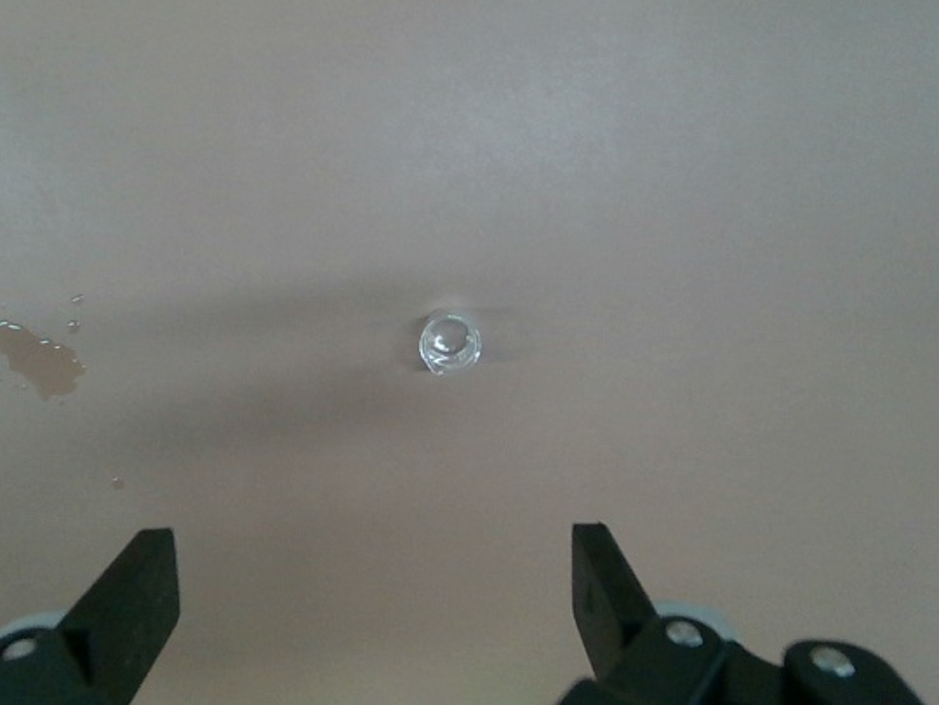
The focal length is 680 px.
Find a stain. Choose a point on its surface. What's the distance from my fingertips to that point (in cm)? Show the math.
Where the fingertips would meet: at (377, 535), depth ~ 16.4 cm
Stain: at (44, 361), depth ~ 62.1 cm
Ahead = object depth - fingertip depth = 62.1 - 16.4 = 45.7 cm
Right of the fingertips ~ -34.0 cm
Down from the fingertips ~ 0.6 cm
Total distance = sqrt(ahead**2 + right**2 + down**2) = sqrt(45.7**2 + (-34.0)**2 + 0.6**2) = 57.0 cm
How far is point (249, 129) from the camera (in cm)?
58.9
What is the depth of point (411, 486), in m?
0.637
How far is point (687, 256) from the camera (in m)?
0.603
